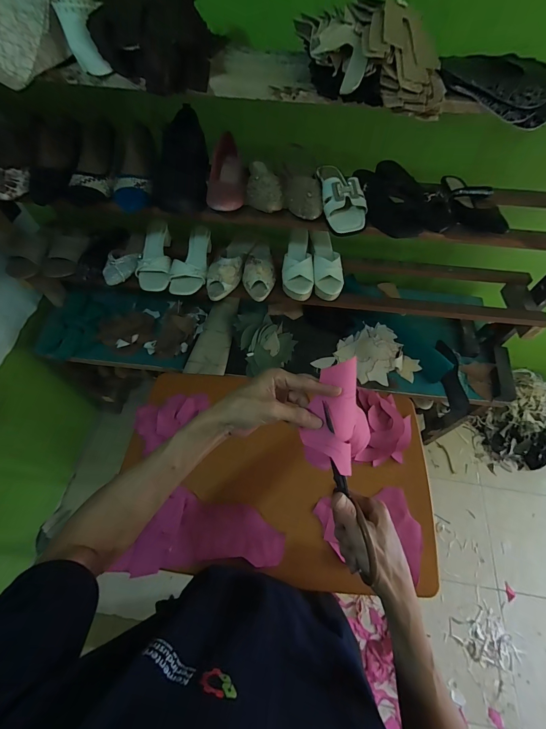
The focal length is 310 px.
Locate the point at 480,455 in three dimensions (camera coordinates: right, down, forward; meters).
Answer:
(0.969, 0.424, 1.469)

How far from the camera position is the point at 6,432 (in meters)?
1.007

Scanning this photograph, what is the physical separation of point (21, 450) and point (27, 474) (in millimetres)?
103

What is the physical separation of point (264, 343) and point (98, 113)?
2.184 ft

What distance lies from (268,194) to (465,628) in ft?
5.231

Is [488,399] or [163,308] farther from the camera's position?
[163,308]

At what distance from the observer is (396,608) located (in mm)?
325

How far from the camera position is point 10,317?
940mm

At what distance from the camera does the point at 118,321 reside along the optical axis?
40.94 inches

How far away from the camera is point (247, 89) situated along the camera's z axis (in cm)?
49.3

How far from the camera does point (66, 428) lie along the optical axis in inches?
48.12

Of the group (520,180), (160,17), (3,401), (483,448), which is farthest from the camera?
(483,448)

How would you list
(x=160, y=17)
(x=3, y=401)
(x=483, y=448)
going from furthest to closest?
(x=483, y=448) > (x=3, y=401) > (x=160, y=17)

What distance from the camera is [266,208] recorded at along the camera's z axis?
610 mm

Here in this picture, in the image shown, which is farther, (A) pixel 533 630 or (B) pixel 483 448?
(B) pixel 483 448

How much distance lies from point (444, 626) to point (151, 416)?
1323 mm

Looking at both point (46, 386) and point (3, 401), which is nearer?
point (3, 401)

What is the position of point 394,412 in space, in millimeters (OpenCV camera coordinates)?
(321, 127, 830)

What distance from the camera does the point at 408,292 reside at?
1195 millimetres

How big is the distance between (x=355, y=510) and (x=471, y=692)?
136.1 centimetres

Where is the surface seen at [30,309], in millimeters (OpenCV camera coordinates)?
(-789, -179, 1025)

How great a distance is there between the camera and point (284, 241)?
910 mm

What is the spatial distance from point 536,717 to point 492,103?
174.6 centimetres
